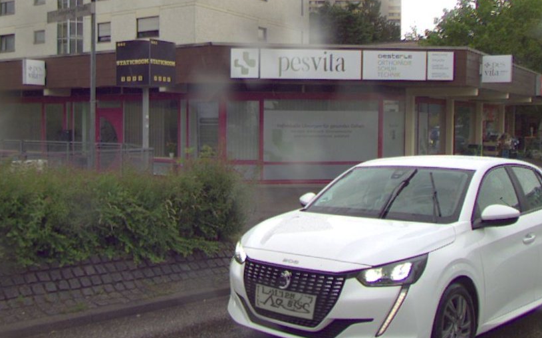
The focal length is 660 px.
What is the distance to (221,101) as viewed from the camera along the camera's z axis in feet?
65.0

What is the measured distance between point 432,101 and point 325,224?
21444 mm

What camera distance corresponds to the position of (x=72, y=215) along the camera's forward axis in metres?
6.29

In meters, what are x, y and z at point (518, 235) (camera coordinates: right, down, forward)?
(1.89, 0.49, 5.65)

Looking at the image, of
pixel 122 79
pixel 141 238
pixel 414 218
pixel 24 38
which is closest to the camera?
pixel 414 218

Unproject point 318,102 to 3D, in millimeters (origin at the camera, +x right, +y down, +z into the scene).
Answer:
(1377, -1971, 20877)

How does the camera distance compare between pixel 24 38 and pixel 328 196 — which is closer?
pixel 328 196

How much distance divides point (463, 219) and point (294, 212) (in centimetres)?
132

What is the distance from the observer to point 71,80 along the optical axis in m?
21.1

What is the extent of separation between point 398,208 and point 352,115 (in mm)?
15724

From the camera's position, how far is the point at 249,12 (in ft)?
143

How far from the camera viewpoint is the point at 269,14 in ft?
151

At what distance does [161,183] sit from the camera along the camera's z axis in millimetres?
7549

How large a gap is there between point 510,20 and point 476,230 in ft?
133

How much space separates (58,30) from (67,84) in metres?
24.9

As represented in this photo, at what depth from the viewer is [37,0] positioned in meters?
44.9

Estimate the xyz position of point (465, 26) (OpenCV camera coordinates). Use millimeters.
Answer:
(11830, -8576, 43799)

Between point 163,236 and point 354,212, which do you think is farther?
point 163,236

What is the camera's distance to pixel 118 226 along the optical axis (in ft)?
22.3

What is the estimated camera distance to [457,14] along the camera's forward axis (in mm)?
44249

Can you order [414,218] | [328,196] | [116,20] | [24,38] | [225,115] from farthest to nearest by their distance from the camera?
[24,38]
[116,20]
[225,115]
[328,196]
[414,218]

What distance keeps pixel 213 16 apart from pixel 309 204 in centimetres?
3530

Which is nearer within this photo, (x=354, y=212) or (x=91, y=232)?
(x=354, y=212)
